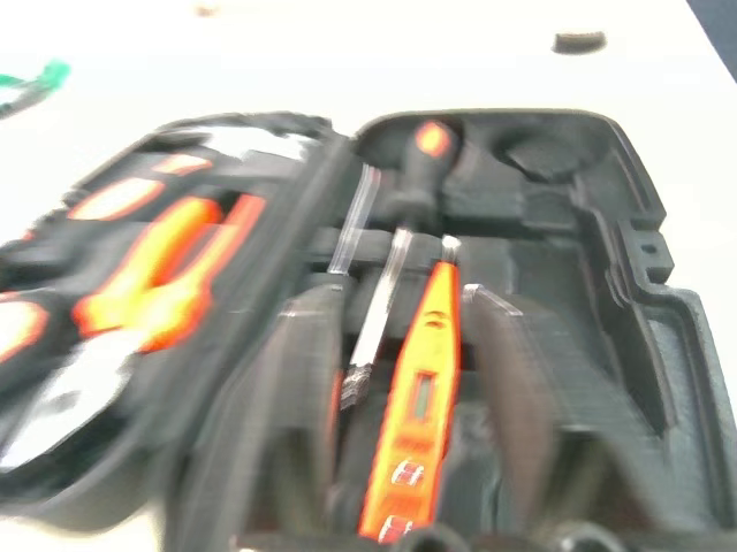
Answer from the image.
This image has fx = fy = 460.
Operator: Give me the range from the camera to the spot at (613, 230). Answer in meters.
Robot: 0.174
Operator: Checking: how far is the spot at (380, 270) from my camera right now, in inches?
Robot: 7.1
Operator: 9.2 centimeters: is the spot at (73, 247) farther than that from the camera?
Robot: yes
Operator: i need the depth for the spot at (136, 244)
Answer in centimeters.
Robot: 20.2
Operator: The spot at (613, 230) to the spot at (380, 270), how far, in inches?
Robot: 3.6
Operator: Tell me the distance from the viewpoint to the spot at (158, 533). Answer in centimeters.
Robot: 11.4
